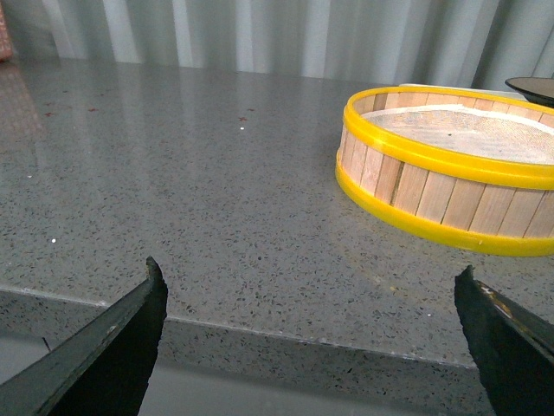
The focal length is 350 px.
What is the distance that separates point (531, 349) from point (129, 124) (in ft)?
1.503

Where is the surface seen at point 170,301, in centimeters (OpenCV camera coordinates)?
(-5.8, 4.9, 19.0)

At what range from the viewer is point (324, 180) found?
0.324 metres

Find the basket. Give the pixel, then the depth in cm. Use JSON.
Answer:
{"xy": [446, 170], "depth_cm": 22.1}

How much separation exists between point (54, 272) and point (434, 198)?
247mm

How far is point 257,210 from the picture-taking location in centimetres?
27.2

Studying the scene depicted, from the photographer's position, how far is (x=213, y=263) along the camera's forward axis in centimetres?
21.8

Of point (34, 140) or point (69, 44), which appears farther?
point (69, 44)

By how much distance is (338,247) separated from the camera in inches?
9.32

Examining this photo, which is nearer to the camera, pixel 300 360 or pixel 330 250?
pixel 300 360

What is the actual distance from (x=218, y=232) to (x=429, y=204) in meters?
0.149

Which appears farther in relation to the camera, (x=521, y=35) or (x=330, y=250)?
(x=521, y=35)

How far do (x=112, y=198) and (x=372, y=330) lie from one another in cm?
22.0

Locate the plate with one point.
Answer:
[530,87]

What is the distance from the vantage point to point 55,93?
21.76 inches

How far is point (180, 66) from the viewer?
792mm

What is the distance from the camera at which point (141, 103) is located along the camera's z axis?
0.521m

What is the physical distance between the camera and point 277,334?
174 millimetres

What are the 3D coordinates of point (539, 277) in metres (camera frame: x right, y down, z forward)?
(0.169, 0.042, 0.220)
